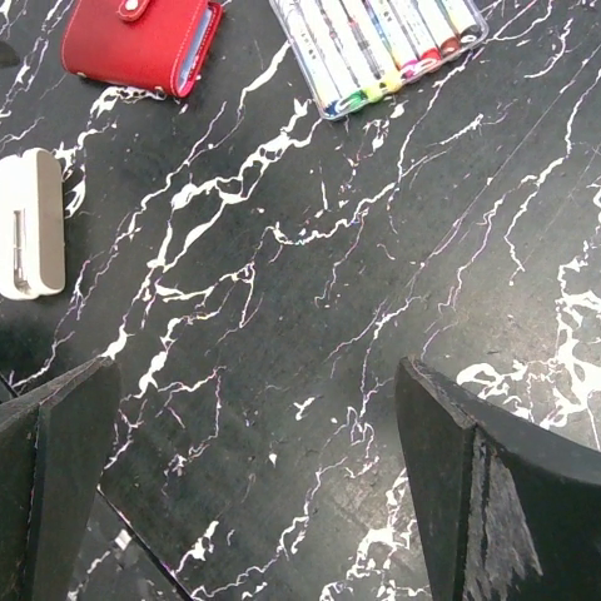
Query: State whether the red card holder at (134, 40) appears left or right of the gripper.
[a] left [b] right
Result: [a] left
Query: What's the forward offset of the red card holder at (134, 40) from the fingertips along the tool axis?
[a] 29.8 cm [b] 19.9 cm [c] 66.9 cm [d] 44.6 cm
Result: [a] 29.8 cm
